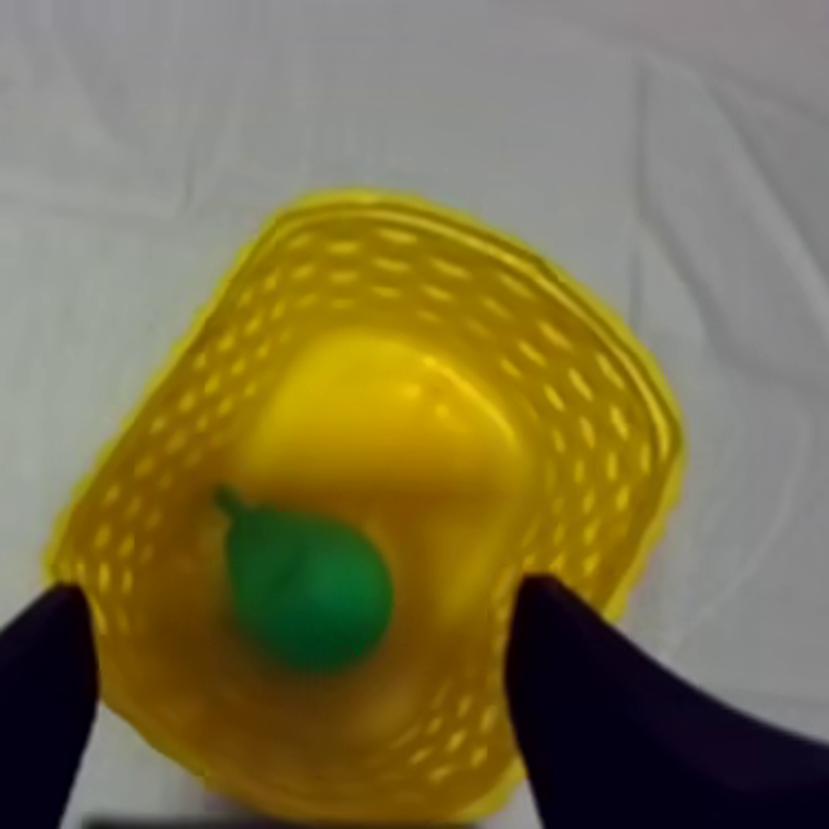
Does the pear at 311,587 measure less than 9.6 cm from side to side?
yes

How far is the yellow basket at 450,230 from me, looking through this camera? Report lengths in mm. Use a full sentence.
From the viewpoint of this photo, the yellow basket at 450,230 is 301 mm away.

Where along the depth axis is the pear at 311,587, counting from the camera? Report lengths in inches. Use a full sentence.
The camera is separated from the pear at 311,587 by 13.0 in.

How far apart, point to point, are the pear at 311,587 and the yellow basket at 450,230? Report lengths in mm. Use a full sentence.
The estimated distance from the yellow basket at 450,230 to the pear at 311,587 is 145 mm.

